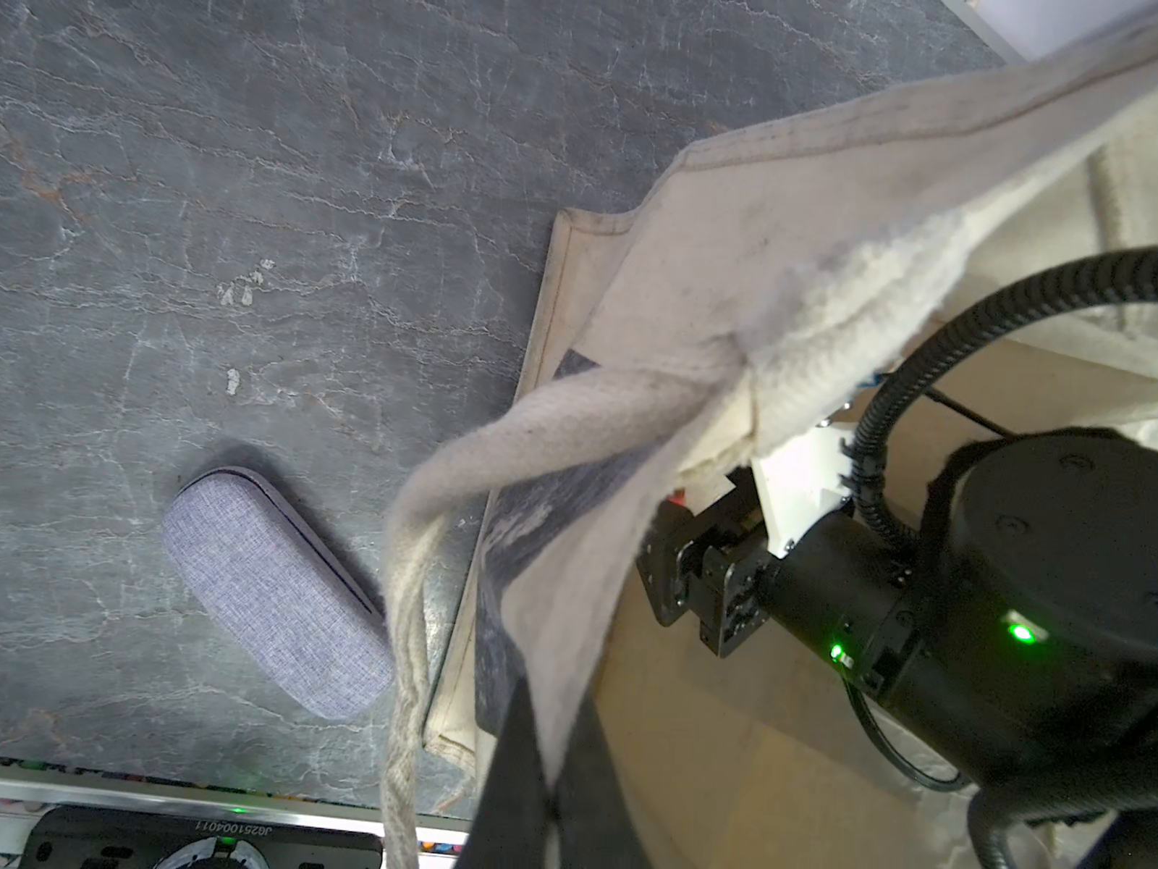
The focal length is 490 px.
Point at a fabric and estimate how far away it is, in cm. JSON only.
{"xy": [273, 586], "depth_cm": 27.6}
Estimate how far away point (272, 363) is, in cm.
29.5
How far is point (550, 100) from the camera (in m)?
0.33
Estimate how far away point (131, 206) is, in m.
0.27
